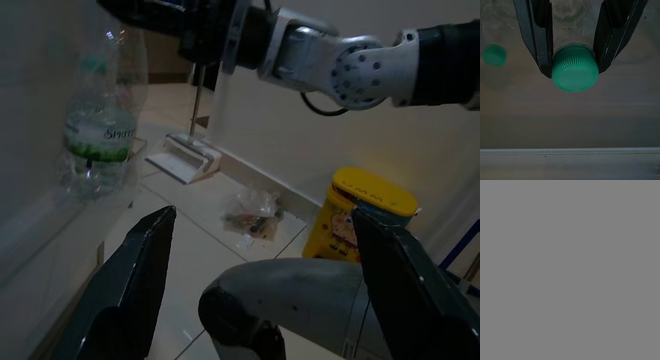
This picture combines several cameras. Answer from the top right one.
The distance of the spot at (601, 10) from the green cap at (575, 71) is about 34 millimeters.
The distance of the spot at (524, 31) from the spot at (573, 68) is about 31 millimeters.
The distance of the spot at (603, 56) from the spot at (569, 76) is about 22 millimeters.
The distance of the spot at (616, 33) from the spot at (620, 27) is about 3 millimeters.
Seen from the camera, the green cap at (575, 71) lies at a depth of 85 millimeters.
